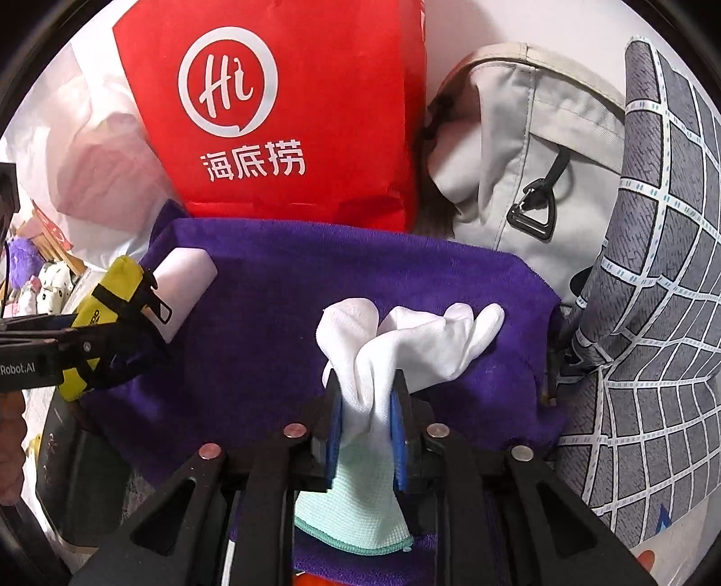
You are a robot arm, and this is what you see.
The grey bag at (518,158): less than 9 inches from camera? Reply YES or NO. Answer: YES.
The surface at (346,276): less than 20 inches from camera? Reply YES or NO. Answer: YES.
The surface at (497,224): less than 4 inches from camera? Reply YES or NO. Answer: NO.
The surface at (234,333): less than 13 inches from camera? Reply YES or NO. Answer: YES.
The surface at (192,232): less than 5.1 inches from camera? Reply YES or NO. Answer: NO.
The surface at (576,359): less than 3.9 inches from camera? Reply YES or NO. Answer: NO.
